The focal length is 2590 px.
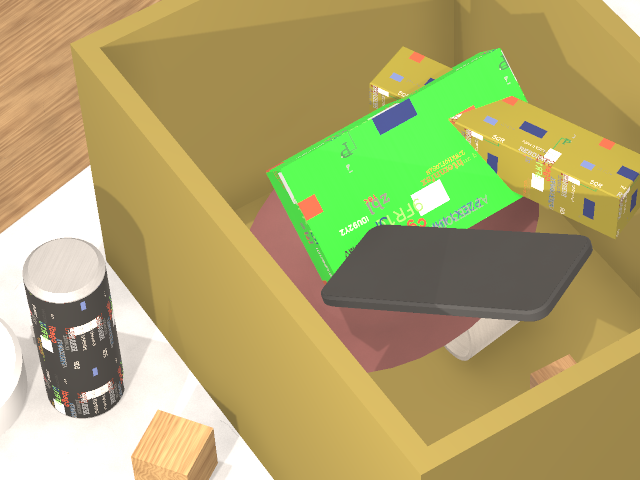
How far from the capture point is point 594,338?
5.754 feet

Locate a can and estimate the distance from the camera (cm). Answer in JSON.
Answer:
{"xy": [74, 327], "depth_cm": 165.1}

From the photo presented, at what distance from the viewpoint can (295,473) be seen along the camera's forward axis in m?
1.644

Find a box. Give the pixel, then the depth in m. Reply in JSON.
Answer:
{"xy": [398, 166], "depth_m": 1.643}

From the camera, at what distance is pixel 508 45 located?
1.774m

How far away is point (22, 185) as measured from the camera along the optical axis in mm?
2844

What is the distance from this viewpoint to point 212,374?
1710mm

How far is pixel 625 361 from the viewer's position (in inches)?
57.97

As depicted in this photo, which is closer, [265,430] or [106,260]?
[265,430]

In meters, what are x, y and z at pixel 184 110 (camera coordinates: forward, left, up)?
(1.734, 0.091, 0.087)

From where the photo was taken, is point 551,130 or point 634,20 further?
point 634,20

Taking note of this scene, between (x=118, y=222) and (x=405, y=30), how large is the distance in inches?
9.73

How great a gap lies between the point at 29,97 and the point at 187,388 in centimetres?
123.4

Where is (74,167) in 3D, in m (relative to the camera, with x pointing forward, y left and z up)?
(2.857, 0.271, 0.080)

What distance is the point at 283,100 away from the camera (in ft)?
5.863

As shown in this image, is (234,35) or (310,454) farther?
(234,35)

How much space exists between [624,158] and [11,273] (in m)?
0.455

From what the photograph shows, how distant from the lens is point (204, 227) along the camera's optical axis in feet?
5.163

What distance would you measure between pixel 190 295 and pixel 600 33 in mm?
311
